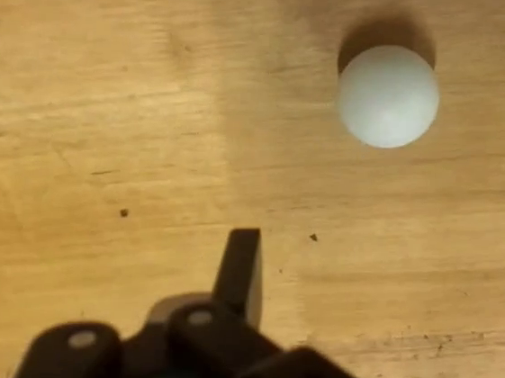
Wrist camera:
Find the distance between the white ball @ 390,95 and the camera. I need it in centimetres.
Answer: ~24.1cm
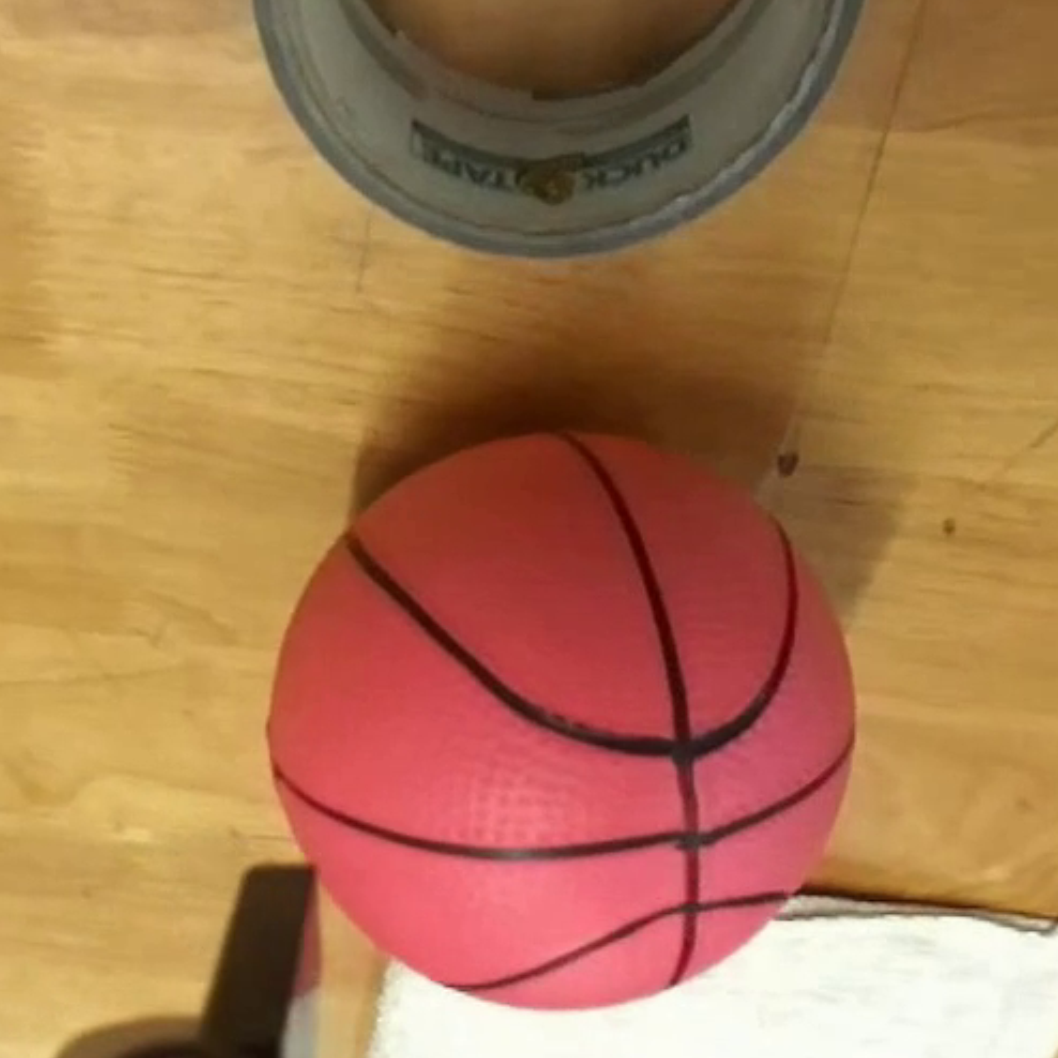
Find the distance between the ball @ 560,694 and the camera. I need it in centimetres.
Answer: ~27.2cm
